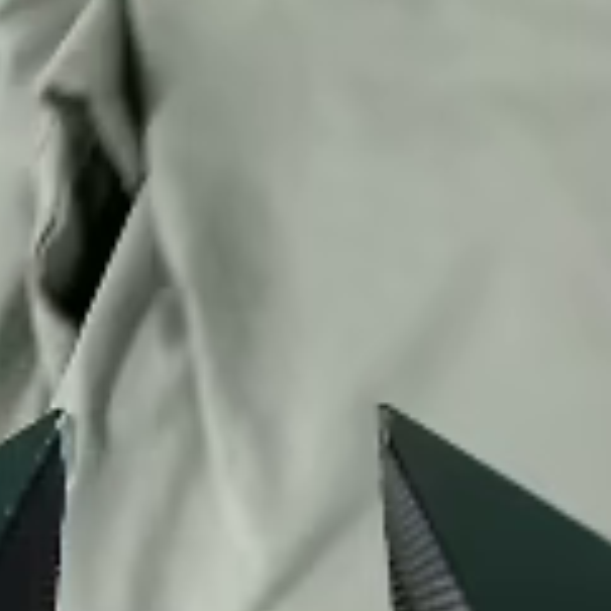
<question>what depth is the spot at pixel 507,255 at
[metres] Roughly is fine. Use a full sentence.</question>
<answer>The spot at pixel 507,255 appears at a camera distance of 0.39 m.</answer>
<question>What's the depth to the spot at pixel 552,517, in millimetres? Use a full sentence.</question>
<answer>The distance from the camera to the spot at pixel 552,517 is 140 mm.</answer>
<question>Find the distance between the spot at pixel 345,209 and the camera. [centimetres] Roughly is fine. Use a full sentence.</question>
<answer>The spot at pixel 345,209 lies at roughly 41 cm from the camera.</answer>
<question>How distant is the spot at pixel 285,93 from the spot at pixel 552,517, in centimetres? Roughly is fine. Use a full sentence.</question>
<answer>The estimated distance from the spot at pixel 285,93 to the spot at pixel 552,517 is 30 cm.</answer>
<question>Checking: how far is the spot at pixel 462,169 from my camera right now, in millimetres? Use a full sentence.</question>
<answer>In camera coordinates, the spot at pixel 462,169 has a depth of 395 mm.</answer>
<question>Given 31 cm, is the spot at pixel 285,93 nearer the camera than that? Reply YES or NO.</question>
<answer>NO</answer>
